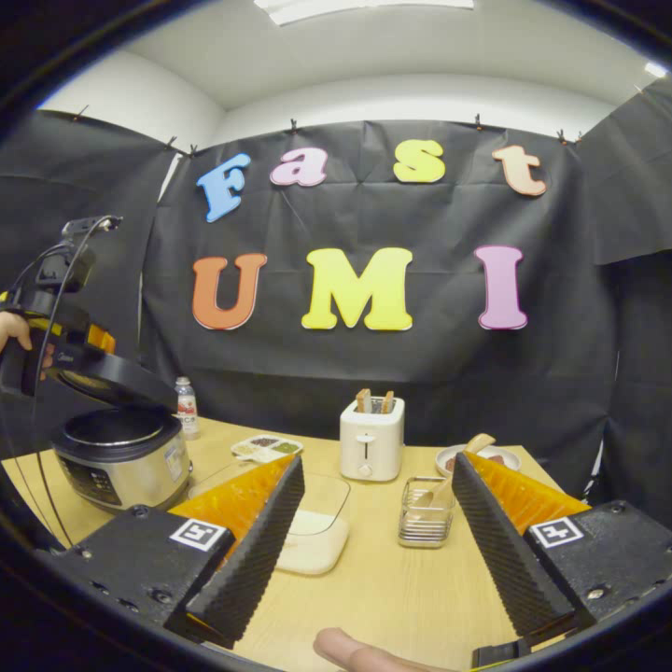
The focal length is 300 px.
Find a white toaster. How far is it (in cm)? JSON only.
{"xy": [370, 430], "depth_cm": 54.6}
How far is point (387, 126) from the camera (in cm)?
87.0
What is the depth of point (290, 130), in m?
0.908
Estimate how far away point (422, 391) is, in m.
0.883
